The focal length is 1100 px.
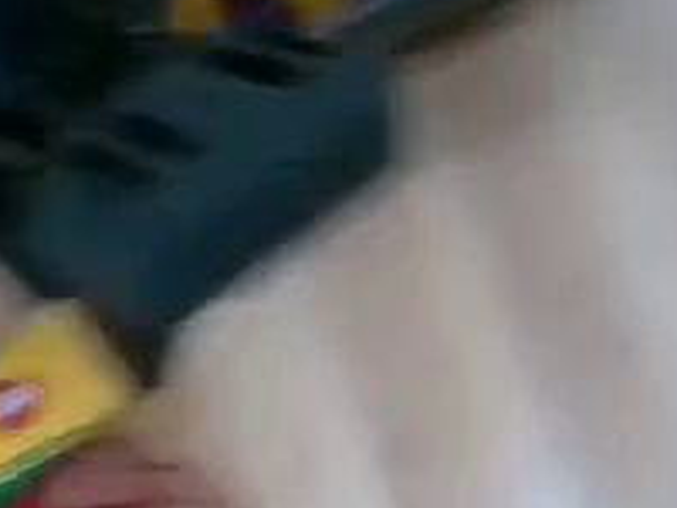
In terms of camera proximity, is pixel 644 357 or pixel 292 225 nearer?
pixel 292 225

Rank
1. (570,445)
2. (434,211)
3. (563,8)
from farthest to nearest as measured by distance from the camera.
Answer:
(563,8)
(434,211)
(570,445)

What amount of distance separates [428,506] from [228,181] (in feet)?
0.54

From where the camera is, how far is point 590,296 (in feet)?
1.08

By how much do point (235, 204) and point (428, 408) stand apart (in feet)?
0.54

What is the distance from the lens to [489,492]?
0.30 m

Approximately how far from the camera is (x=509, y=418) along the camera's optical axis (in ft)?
1.02

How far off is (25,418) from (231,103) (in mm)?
127

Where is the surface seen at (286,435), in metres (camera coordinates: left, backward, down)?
(0.015, -0.308, 0.050)

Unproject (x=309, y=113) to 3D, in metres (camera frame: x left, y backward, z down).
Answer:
(0.005, -0.172, -0.021)

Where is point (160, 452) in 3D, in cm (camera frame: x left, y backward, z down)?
(5.0, -30.3, 5.5)

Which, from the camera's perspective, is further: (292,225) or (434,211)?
(434,211)

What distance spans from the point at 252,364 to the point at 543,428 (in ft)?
0.26

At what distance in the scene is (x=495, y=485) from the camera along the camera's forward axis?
304mm

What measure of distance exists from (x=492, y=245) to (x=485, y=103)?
1.85 inches

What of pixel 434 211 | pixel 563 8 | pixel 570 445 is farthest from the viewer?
pixel 563 8

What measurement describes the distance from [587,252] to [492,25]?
0.08 m

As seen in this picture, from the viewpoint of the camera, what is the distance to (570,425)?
1.023 ft

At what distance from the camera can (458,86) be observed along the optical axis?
1.168ft

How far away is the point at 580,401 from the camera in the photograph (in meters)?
0.32

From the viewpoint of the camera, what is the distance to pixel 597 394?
0.32 m

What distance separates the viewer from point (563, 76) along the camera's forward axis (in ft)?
1.18
